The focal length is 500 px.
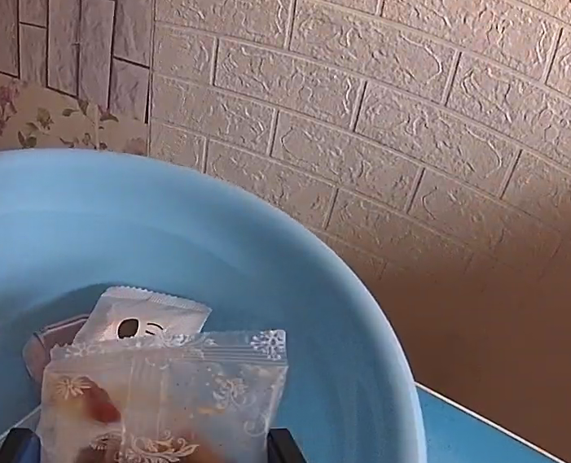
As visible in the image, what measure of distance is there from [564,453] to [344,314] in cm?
73.3

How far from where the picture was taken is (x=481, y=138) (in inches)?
21.81

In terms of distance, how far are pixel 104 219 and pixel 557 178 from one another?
0.518 meters

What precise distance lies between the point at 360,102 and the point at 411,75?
76mm

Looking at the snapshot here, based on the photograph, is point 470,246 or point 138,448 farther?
point 470,246

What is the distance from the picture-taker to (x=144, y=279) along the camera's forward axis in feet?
0.750

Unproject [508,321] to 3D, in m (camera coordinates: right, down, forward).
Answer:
(0.315, 0.108, 0.635)

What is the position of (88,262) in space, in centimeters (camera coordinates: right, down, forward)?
(-9.6, 1.4, 22.9)

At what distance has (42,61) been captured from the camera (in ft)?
2.476

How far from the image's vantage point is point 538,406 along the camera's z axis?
65.9 cm

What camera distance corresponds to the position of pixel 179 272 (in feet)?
0.739

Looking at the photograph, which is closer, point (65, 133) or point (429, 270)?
point (429, 270)

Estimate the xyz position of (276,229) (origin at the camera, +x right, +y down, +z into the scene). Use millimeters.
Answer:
(-4, -1, 208)

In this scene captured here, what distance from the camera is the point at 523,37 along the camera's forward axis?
0.479 m

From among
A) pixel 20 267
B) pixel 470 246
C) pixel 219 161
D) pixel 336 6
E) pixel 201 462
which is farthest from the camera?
pixel 219 161

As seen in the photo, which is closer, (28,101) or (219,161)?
(219,161)

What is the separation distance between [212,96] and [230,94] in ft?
0.092

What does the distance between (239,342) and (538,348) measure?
0.631 metres

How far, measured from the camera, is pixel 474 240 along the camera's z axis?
2.010 feet

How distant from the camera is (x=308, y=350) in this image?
0.184 m

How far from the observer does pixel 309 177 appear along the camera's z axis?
2.214ft

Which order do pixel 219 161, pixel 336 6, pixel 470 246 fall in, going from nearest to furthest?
pixel 336 6 → pixel 470 246 → pixel 219 161

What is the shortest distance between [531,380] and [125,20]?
78.0cm
